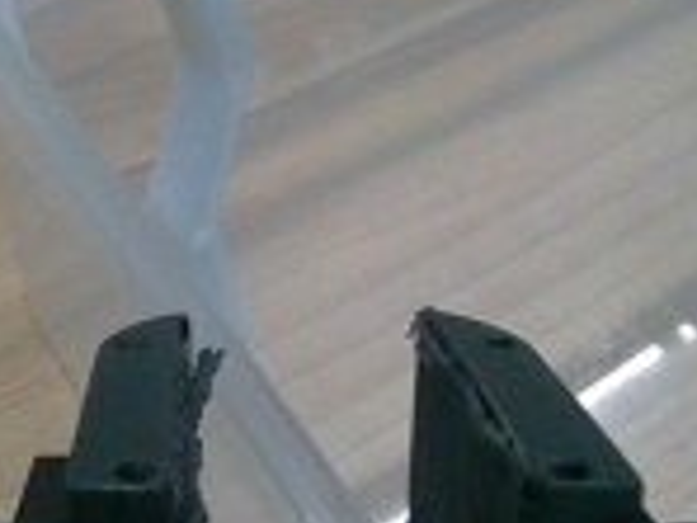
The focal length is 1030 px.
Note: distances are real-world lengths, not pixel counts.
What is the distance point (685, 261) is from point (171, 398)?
0.187m

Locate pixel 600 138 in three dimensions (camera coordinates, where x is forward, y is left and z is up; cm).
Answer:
(27.0, -6.1, 3.0)

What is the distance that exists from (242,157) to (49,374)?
7.4 cm

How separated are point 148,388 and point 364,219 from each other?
16.0cm

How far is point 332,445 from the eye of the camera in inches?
8.29

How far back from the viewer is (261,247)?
23.7cm

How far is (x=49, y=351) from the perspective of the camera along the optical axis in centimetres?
21.4

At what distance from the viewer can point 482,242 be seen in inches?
9.70

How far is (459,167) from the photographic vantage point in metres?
0.259

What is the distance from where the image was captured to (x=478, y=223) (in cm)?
25.0

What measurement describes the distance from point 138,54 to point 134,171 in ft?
0.130

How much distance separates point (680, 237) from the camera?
0.255 m

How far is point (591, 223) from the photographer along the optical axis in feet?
0.834

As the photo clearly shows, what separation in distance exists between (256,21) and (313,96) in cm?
3.0

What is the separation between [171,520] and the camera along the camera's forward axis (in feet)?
0.253

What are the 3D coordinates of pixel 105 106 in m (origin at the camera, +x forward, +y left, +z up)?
(0.255, 0.062, 0.039)

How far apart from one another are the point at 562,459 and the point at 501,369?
1.5 centimetres

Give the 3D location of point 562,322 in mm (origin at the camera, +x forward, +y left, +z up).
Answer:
(236, -46, -14)
